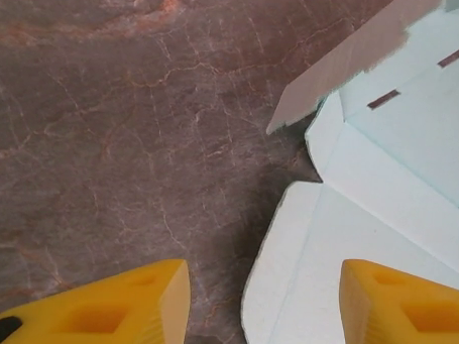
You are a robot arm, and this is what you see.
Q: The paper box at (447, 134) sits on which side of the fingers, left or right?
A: Right
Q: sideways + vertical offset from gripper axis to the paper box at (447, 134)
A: 10.5 centimetres right / 2.9 centimetres down
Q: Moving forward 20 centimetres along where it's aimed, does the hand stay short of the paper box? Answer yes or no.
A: No
